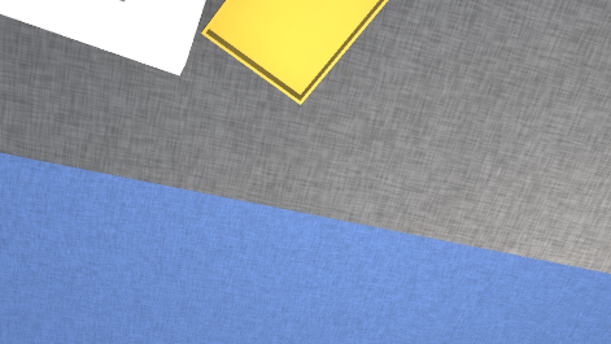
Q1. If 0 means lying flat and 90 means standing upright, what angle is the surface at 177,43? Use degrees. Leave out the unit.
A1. 0

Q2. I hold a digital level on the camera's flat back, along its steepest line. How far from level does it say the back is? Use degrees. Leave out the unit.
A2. 28

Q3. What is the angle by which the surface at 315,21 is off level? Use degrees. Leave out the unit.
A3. 0

